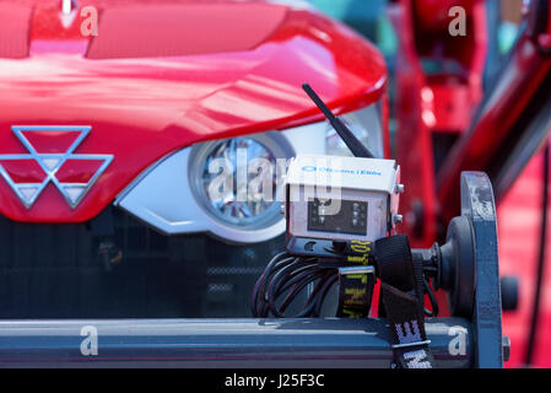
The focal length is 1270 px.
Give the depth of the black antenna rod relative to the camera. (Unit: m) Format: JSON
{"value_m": 1.33}

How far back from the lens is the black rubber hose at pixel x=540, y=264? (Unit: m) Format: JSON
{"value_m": 2.41}

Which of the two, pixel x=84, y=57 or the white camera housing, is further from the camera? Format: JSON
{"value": "pixel x=84, y=57"}

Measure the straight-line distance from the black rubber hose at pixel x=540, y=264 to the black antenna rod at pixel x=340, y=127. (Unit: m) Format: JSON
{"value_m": 1.18}

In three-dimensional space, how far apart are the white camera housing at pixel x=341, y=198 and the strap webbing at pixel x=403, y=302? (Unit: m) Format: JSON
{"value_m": 0.12}

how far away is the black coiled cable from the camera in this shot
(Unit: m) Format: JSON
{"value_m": 1.34}

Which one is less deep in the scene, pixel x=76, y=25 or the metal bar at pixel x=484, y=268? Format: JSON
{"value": "metal bar at pixel x=484, y=268"}

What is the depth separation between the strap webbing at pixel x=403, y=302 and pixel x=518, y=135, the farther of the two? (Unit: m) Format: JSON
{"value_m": 0.87}

